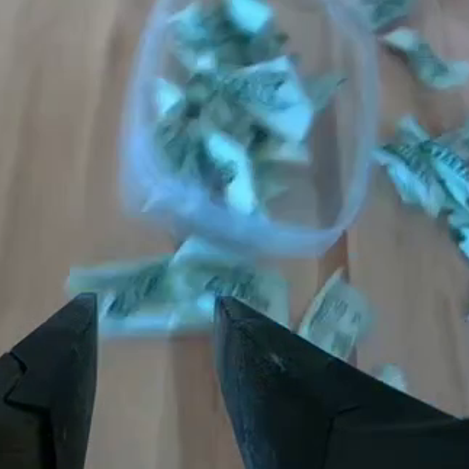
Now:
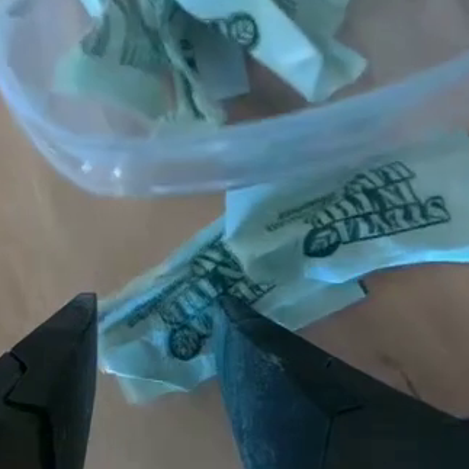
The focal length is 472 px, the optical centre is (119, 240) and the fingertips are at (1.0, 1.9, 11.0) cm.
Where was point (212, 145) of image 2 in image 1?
[195, 206]
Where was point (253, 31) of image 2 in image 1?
[232, 175]
